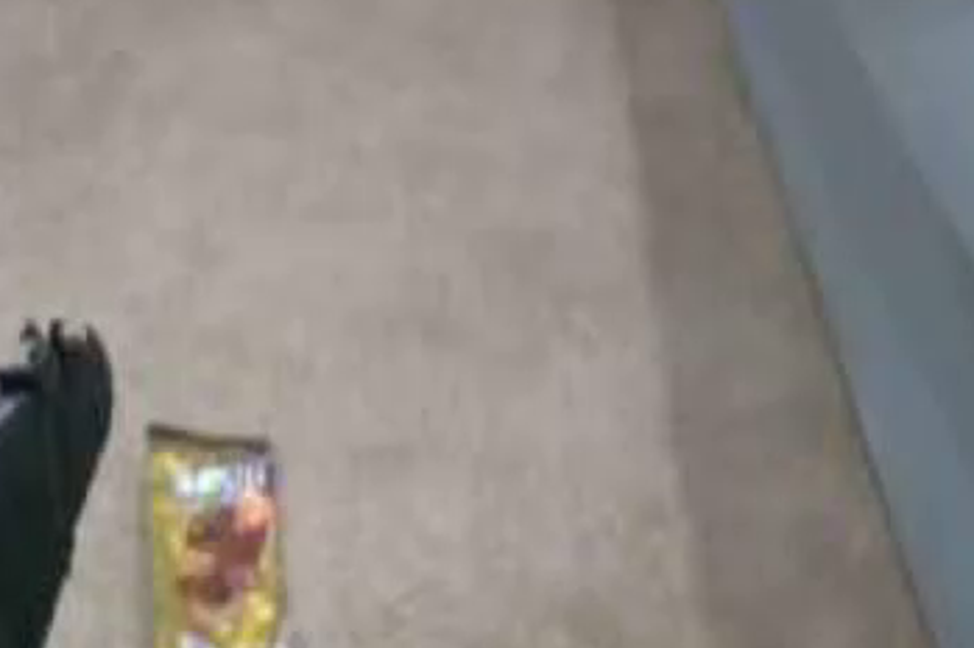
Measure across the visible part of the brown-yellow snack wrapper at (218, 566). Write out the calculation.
Physical size ≈ 7.2 cm
Edge pixels: (150, 570), (284, 564)
Apparent size = sqrt((284 - 150)^2 + (570 - 564)^2) = 134 px
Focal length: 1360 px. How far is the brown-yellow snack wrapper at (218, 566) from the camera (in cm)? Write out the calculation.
Depth = focal length * physical size / apparent size = 1360 * 7.2 / 134 = 73.1 cm
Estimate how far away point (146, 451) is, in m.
0.824
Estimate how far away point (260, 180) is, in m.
1.149
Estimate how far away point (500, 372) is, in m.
0.957
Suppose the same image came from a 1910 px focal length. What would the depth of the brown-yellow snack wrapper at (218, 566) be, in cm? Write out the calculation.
Depth = focal length * physical size / apparent size = 1910 * 7.2 / 134 = 102.6 cm
